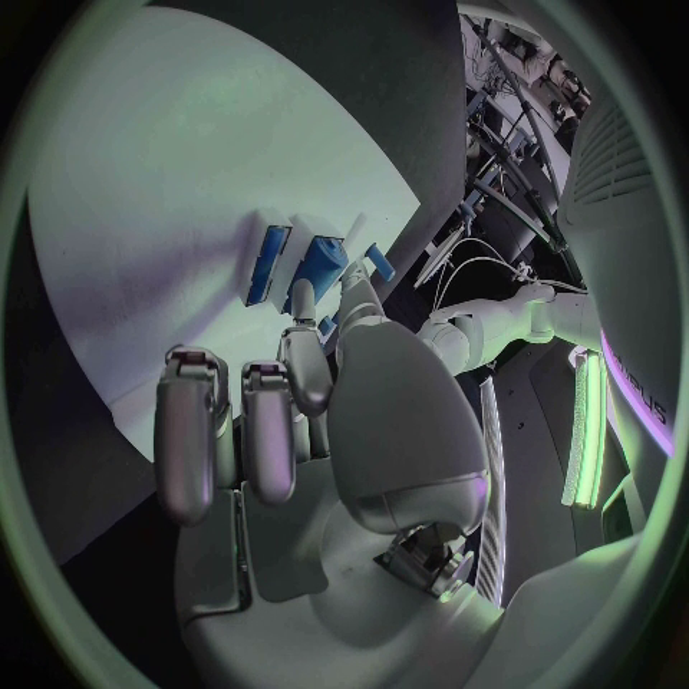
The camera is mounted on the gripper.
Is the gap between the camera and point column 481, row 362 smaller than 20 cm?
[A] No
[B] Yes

[A] No

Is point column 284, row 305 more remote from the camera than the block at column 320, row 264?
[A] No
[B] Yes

[B] Yes

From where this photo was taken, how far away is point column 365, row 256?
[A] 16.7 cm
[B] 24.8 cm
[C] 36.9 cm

[B] 24.8 cm

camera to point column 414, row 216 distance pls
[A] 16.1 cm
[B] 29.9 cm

[B] 29.9 cm

